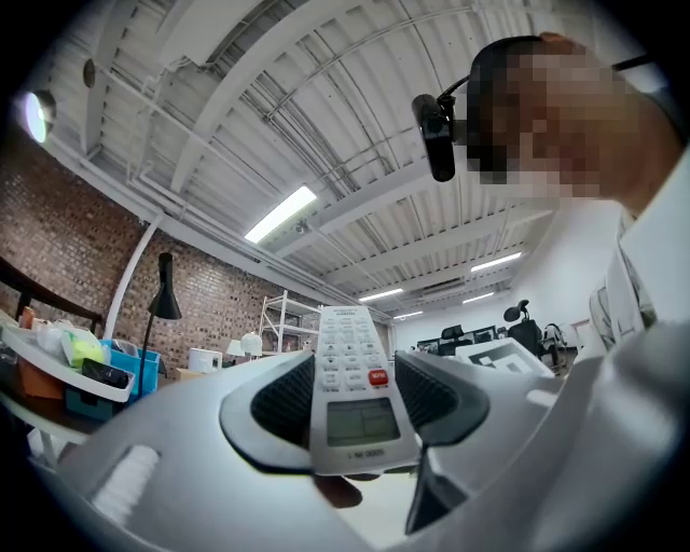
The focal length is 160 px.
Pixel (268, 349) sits 2441 mm from the camera.
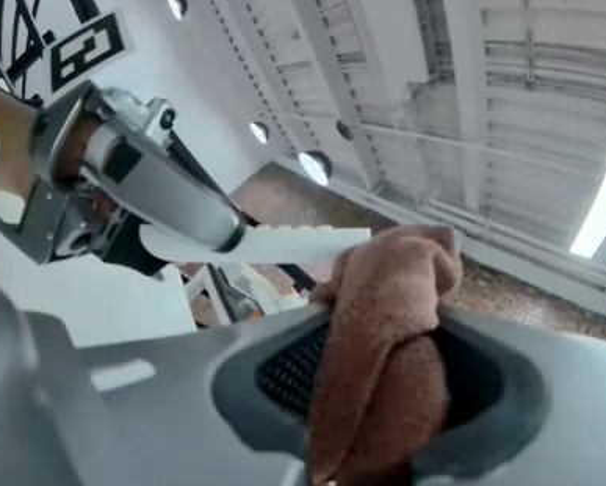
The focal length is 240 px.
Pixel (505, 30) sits 793 mm from the camera.
